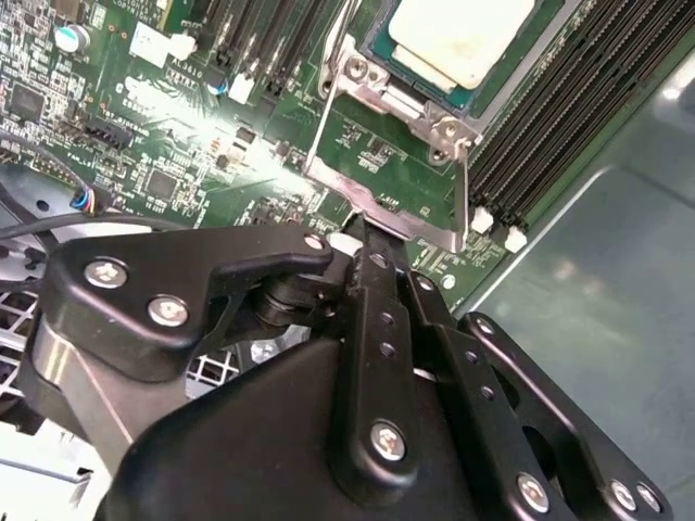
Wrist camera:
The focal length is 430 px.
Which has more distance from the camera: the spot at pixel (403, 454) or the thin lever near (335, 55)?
The thin lever near (335, 55).
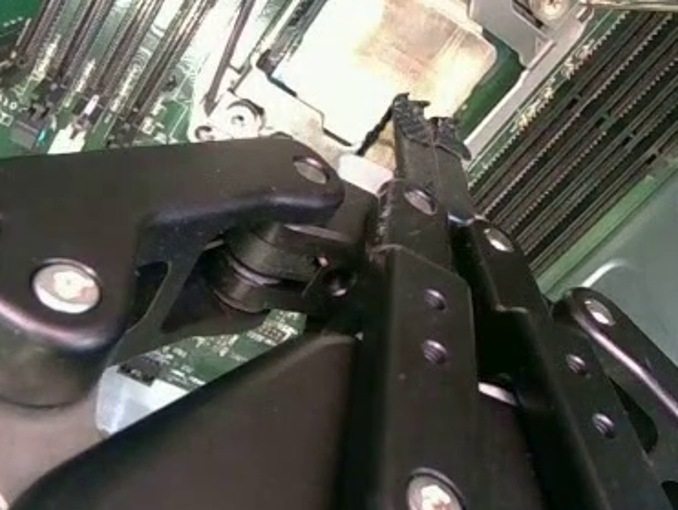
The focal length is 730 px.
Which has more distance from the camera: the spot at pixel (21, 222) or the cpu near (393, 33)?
The cpu near (393, 33).
